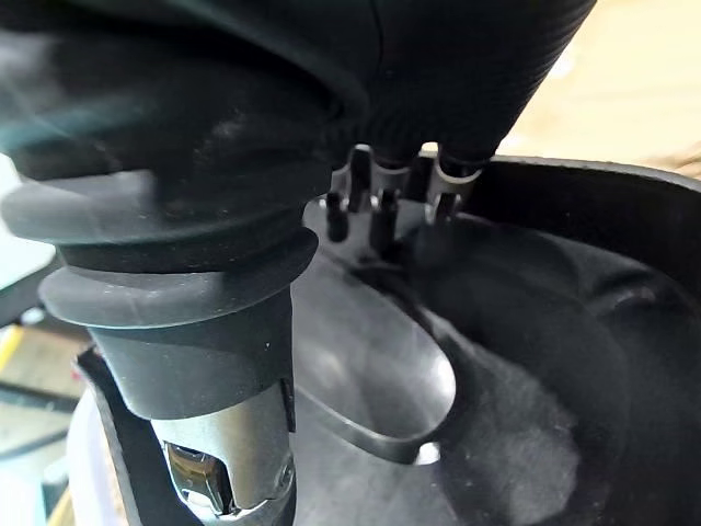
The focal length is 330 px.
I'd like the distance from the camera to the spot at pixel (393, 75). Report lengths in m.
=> 0.063
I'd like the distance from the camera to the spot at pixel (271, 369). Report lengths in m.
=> 0.073
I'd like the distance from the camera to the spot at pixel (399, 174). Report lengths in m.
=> 0.124
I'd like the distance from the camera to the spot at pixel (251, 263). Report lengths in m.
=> 0.058
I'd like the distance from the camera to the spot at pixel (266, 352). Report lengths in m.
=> 0.070
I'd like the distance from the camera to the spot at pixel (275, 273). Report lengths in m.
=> 0.061
